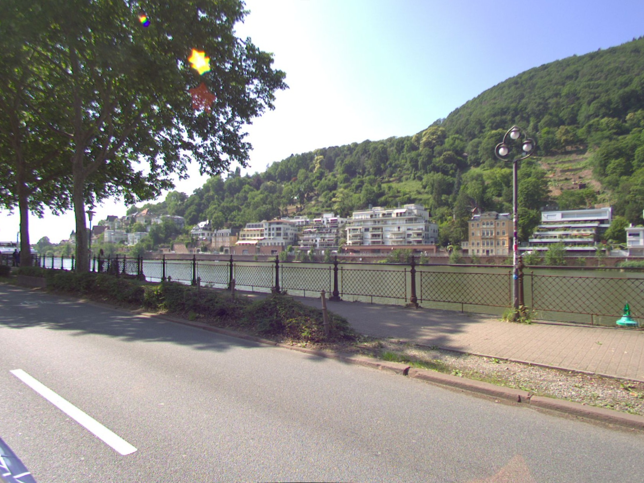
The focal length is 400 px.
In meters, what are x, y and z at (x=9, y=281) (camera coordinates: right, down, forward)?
(-17.28, 2.13, 21.61)

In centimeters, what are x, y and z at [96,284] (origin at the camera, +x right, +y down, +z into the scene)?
(-735, 136, 1282)

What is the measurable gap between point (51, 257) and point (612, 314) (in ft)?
125

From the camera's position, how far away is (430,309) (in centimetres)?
1000

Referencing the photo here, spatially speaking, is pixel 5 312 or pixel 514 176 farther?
pixel 5 312

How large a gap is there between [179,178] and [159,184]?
6.76 metres

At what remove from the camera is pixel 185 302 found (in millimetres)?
9482

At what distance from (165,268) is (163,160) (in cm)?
1031

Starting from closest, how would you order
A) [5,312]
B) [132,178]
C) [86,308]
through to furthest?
[5,312]
[86,308]
[132,178]

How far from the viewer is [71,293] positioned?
1423 cm

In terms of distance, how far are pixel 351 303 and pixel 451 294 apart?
2.84 meters

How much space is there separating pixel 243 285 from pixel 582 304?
10.2 m

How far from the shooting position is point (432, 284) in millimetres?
9867

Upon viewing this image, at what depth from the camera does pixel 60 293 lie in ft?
48.0

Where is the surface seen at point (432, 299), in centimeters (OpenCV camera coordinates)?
(267, 136, 983)

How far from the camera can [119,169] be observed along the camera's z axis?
91.6ft

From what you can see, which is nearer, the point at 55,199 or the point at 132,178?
the point at 132,178

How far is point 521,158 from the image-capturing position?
828cm

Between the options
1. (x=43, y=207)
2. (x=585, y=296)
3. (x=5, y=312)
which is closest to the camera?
(x=585, y=296)

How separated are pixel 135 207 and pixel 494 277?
31.4 meters

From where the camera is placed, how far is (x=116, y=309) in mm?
10998

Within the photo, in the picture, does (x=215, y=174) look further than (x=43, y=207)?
No

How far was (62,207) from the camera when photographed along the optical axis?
1463 inches
